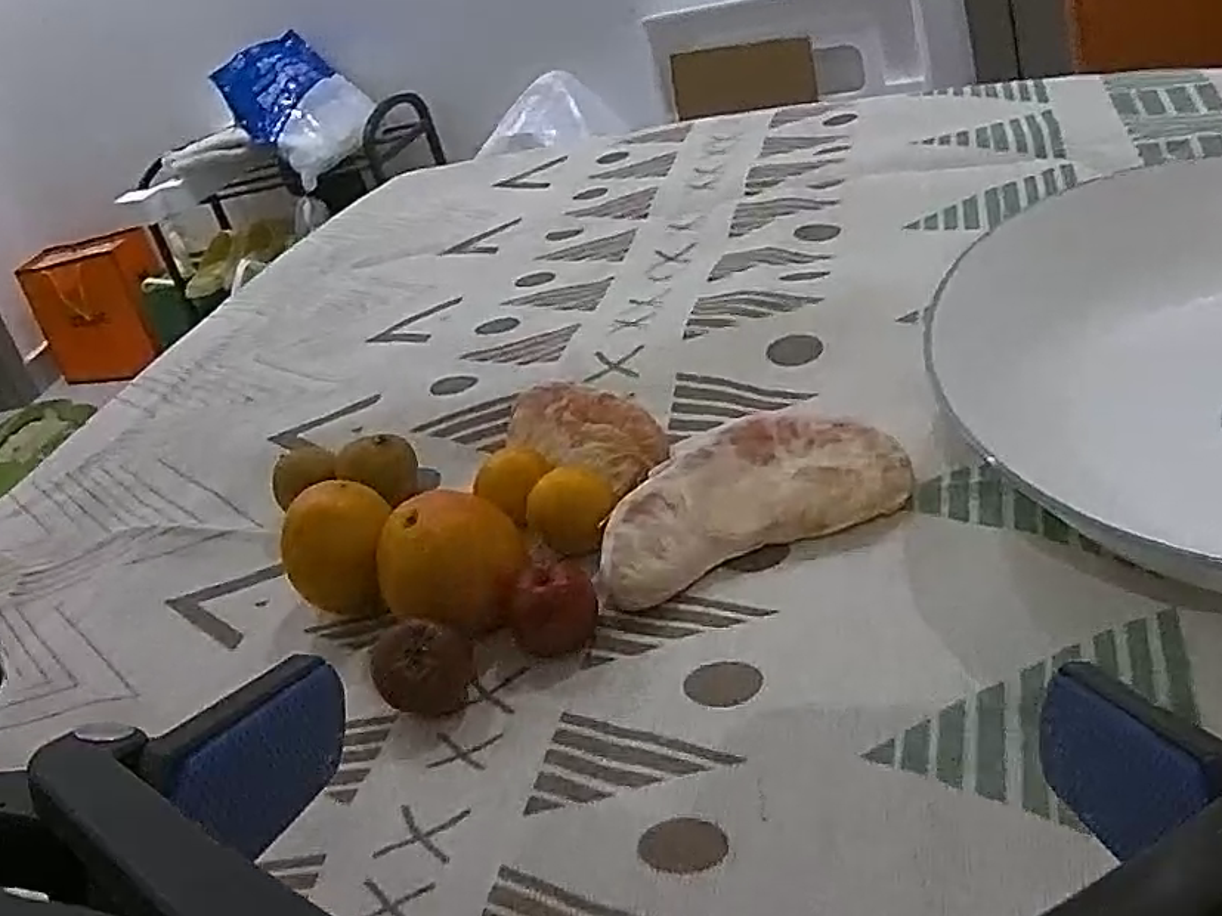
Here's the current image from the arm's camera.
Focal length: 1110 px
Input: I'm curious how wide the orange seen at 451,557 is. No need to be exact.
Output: Just about 39 mm.
